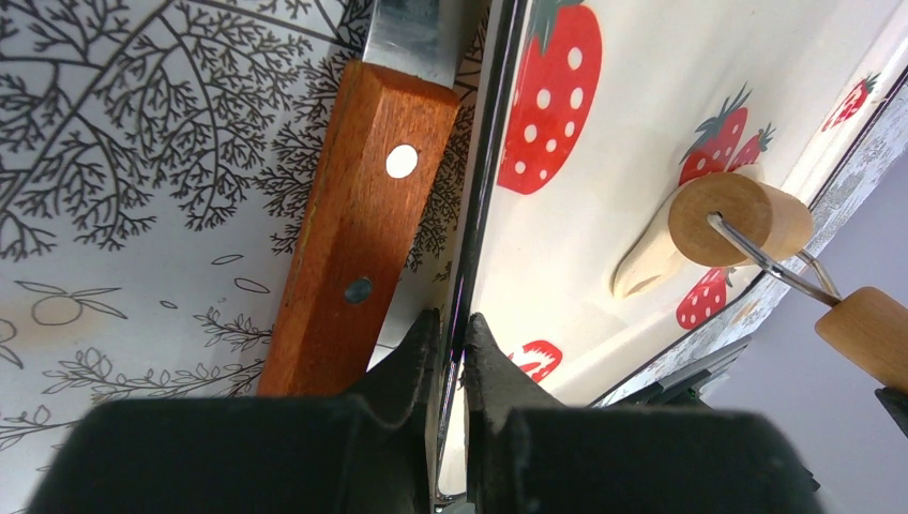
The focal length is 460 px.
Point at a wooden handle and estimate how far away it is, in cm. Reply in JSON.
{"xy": [395, 111], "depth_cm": 8.2}
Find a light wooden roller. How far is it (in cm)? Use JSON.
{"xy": [739, 222], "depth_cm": 19.1}
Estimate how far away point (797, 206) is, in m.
0.202
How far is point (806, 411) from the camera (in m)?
0.710
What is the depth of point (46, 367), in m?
0.085
